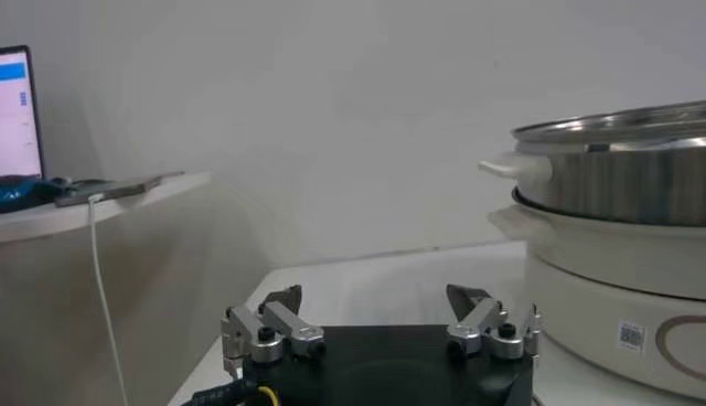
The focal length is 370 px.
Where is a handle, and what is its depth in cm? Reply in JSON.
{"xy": [525, 168], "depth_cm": 32.6}
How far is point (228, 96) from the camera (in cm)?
67.8
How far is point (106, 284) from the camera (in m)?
0.780
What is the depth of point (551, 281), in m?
0.344
